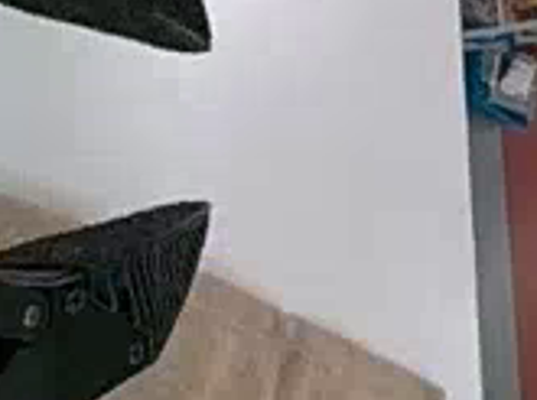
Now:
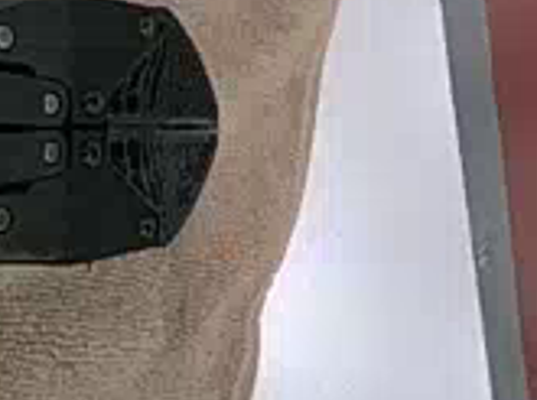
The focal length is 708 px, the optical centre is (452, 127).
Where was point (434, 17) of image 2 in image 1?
out of view
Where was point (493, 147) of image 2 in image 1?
out of view
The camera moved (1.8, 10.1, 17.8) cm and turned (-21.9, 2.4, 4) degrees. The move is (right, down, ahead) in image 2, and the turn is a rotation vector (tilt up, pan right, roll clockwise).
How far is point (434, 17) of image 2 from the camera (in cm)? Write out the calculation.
In image 1: out of view, so can't triangulate
Depth ≈ 37.9 cm
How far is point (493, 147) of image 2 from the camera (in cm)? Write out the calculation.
In image 1: out of view, so can't triangulate
Depth ≈ 245.8 cm
